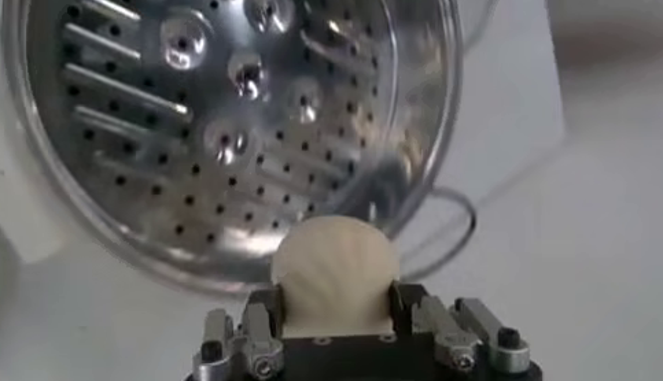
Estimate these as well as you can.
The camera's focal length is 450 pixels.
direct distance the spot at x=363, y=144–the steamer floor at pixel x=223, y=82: 13.6 cm
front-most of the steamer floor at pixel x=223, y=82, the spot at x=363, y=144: the steamer floor at pixel x=223, y=82
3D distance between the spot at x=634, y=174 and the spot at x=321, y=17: 54.5 cm
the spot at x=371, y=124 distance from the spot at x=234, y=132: 12.7 cm
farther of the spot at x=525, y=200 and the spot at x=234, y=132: the spot at x=525, y=200
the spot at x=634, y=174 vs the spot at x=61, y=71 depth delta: 38.2 cm
